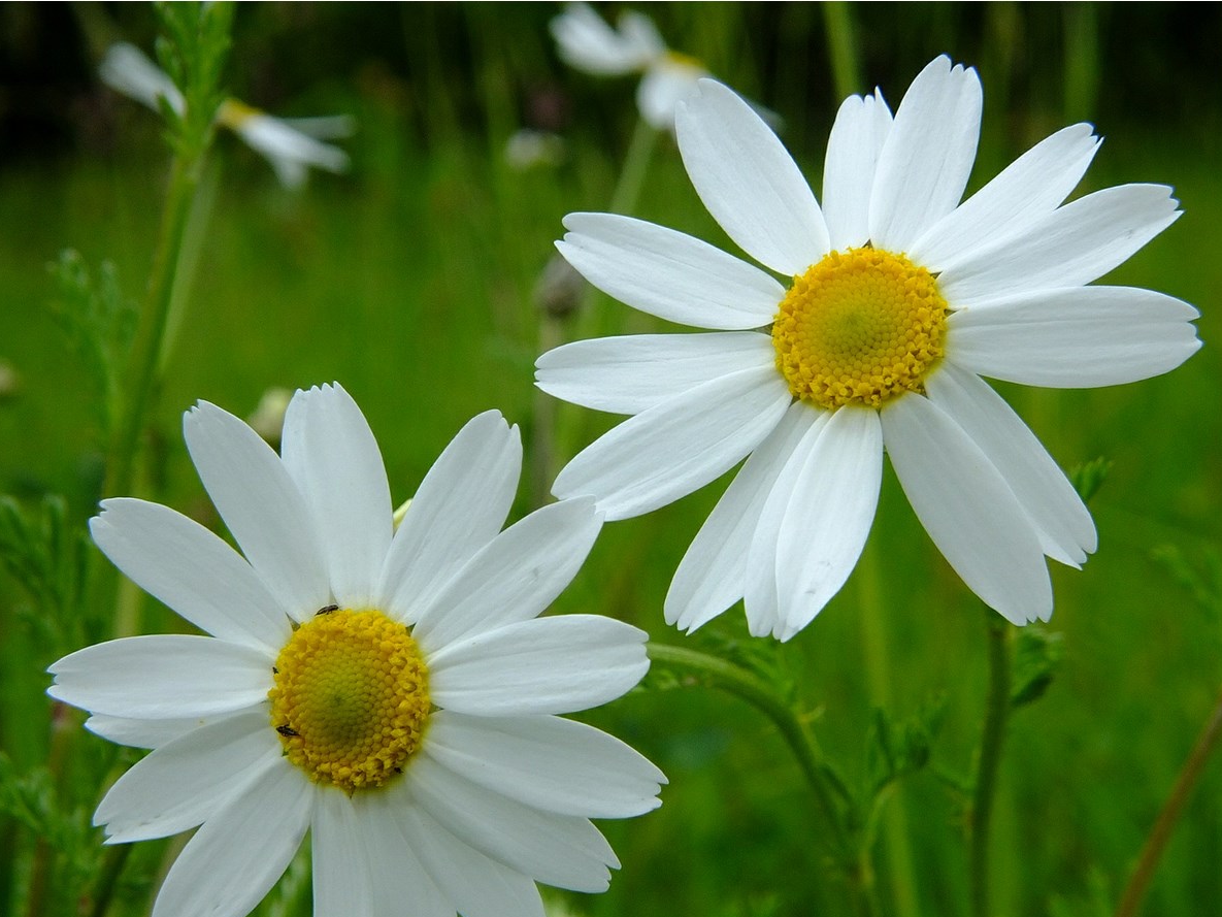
camera-to-yellow pollen disc floret seen at (351, 697) distance - 4.1 inches.
the white petal seen at (1075, 335) observed depth - 4.0 inches.
the point at (883, 327) camera distance - 4.2 inches.
depth at the green stem seen at (987, 794) - 4.7 inches.
the point at (570, 684) depth - 4.0 inches.
viewer distance to the point at (496, 621) - 4.1 inches.
